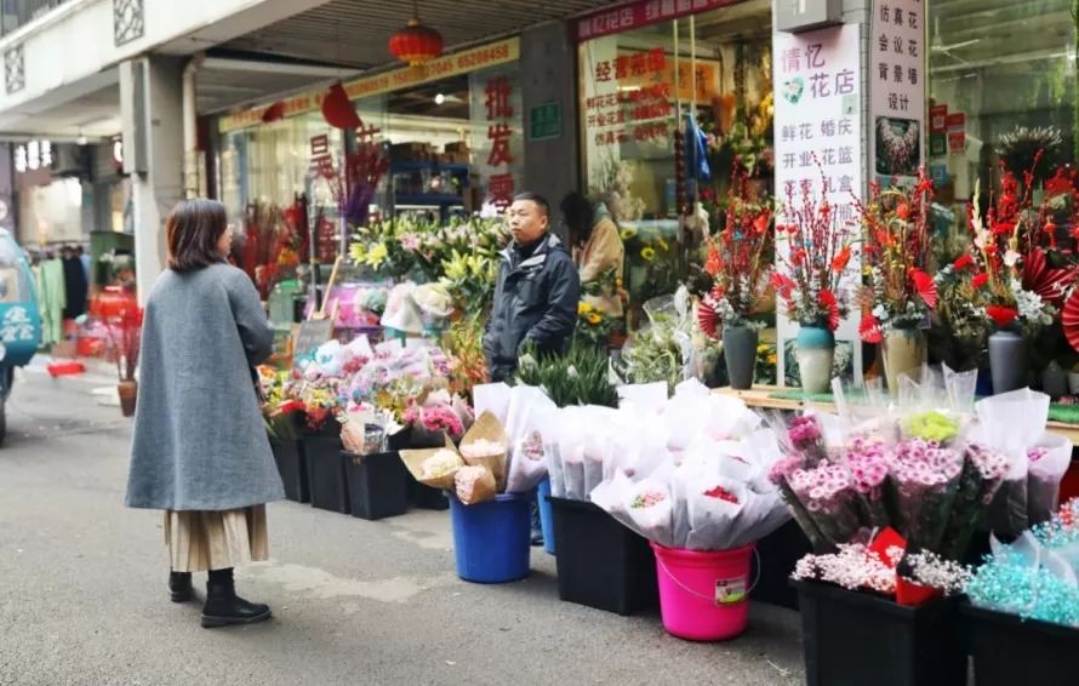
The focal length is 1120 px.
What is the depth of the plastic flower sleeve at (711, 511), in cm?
427.7
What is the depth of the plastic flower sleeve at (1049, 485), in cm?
375.2
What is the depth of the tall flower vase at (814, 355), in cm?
536.7
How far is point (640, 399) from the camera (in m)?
5.01
